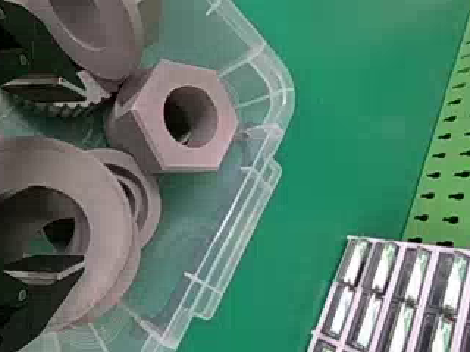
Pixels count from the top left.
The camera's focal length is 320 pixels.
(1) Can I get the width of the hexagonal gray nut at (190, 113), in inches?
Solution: For the hexagonal gray nut at (190, 113), the width is 4.1 inches.
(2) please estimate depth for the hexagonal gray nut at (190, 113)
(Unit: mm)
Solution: The hexagonal gray nut at (190, 113) lies at roughly 305 millimetres from the camera.
